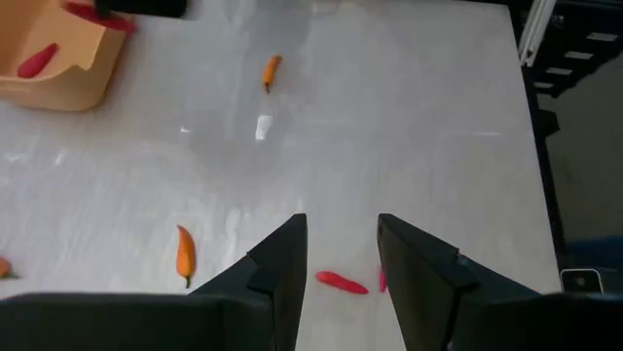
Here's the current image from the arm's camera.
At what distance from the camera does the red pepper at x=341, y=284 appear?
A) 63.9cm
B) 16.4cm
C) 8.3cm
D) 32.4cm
D)
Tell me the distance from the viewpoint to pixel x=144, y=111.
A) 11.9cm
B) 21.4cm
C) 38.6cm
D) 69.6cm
C)
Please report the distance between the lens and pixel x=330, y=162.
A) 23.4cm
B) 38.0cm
B)
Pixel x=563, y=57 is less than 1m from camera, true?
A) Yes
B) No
A)
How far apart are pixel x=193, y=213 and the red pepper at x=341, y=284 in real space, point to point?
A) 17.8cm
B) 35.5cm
A)
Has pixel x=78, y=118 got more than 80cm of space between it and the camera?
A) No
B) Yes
A)
